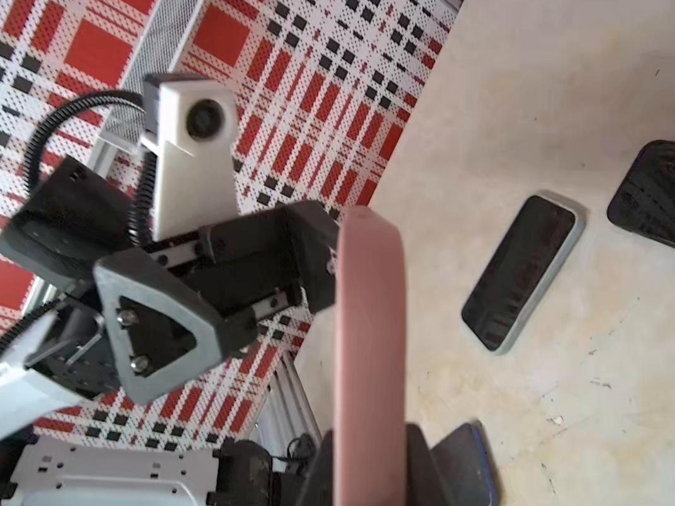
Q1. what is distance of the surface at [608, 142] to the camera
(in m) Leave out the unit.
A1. 0.374

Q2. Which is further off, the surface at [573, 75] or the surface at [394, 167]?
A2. surface at [394, 167]

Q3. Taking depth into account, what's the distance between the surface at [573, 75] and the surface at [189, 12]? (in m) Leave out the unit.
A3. 0.538

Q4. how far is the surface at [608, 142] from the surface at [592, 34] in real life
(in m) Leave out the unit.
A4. 0.141

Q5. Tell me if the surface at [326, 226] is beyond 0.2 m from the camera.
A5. Yes.

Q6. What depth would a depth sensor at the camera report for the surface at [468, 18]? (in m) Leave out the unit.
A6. 0.677

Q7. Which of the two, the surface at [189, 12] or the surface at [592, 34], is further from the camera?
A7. surface at [189, 12]

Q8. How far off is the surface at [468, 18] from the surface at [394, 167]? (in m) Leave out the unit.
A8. 0.267

